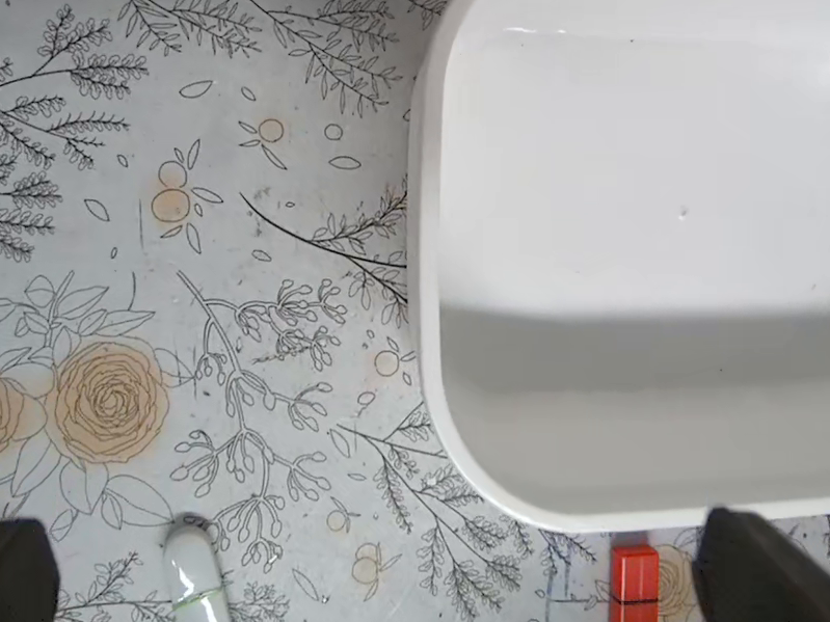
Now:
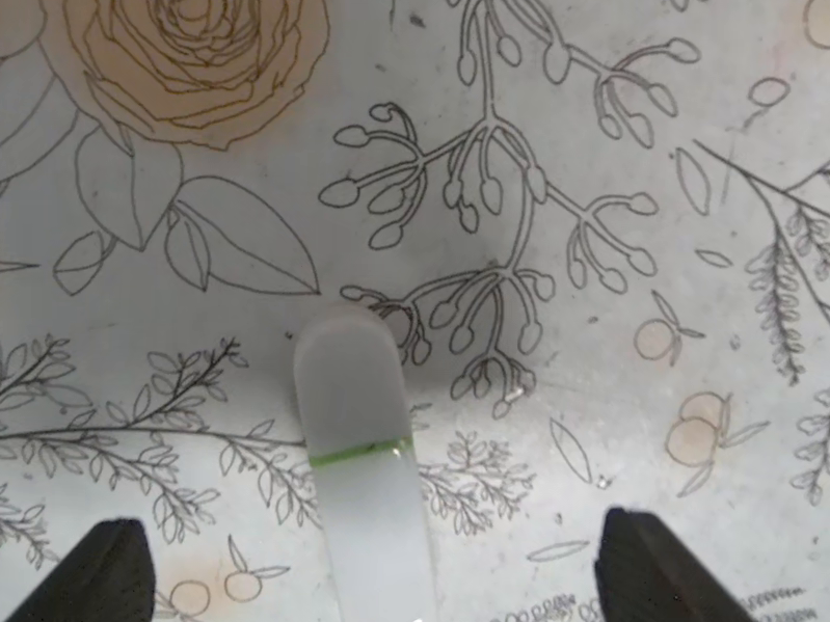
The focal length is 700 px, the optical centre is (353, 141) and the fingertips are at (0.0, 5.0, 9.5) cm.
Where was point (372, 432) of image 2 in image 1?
[203, 586]
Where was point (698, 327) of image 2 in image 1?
[356, 511]
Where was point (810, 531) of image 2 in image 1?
[436, 610]
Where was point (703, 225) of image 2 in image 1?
[349, 462]
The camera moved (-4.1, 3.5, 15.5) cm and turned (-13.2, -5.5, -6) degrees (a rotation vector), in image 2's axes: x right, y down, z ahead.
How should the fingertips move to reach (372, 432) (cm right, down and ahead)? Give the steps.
In image 1: (203, 586)
Lens distortion: small
Without the rotation = (203, 586) rotated by (13.2, 5.5, 6) degrees = (252, 368)
Shift in x = 252 - 372 = -120 px
Pixels from centre = 252 - 353 = -101 px
Depth = (focal length · move right - pixels from centre · move ahead) / shift = (700 · (-4.1) - (-101) · 15.5) / (-120) = (-2870 - (-1565.5)) / (-120) = -1304.5 / (-120) = 10.9 cm
Right of the camera ≈ 0.3 cm
Down from the camera ≈ 4.2 cm
Offset = (right, down, depth) - fingertips = (0.3, 4.2, 10.9) - (0.0, 5.0, 9.5) = (0.3, -0.8, 1.4) cm
Would closing now pinch that exact spot? no
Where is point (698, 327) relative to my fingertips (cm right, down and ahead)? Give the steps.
In image 1: (356, 511)
Lens distortion: small
Without the rotation = (356, 511) rotated by (13.2, 5.5, 6) degrees = (393, 327)
Shift in x = 393 - 698 = -305 px
Pixels from centre = 393 - 353 = 40 px
Depth = (focal length · move right - pixels from centre · move ahead) / shift = (700 · (-4.1) - 40 · 15.5) / (-305) = (-2870 - 620) / (-305) = -3490 / (-305) = 11.4 cm
Right of the camera ≈ 5.6 cm
Down from the camera ≈ 2.8 cm
Offset = (right, down, depth) - fingertips = (5.6, 2.8, 11.4) - (0.0, 5.0, 9.5) = (5.6, -2.2, 1.9) cm
Would closing now pinch that exact spot? no
